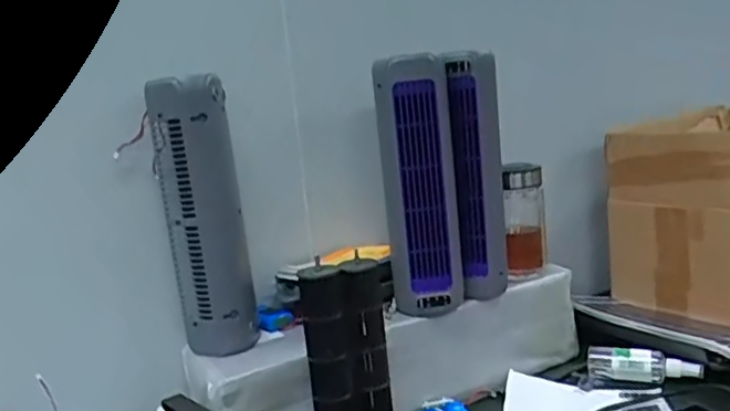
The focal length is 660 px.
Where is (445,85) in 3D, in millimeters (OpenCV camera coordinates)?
(92, -137, 755)

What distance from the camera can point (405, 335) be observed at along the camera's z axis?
0.77 meters

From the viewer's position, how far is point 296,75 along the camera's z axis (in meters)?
0.82

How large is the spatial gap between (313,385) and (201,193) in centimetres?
23.0

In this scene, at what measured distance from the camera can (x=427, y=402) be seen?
0.76 m

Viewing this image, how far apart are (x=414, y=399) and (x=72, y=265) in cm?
46.2

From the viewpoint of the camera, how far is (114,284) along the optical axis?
830mm

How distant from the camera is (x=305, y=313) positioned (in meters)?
0.66

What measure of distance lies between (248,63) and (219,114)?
0.16 m

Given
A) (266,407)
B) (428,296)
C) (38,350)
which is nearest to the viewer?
(266,407)

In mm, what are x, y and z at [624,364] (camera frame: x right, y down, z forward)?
(322, 197, 818)

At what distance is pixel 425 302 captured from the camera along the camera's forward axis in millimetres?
772

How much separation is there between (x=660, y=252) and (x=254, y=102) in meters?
0.64

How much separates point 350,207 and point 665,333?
43.2 cm

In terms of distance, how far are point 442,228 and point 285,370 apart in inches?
9.51

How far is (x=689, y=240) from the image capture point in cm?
98.9

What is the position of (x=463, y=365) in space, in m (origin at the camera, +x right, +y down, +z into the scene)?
(0.123, 0.199, 0.821)

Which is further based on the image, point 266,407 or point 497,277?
point 497,277

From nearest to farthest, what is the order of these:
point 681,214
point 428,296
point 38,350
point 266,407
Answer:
point 266,407 → point 428,296 → point 38,350 → point 681,214

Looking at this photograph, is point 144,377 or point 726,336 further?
point 726,336

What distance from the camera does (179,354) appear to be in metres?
0.77

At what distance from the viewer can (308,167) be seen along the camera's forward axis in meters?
0.84
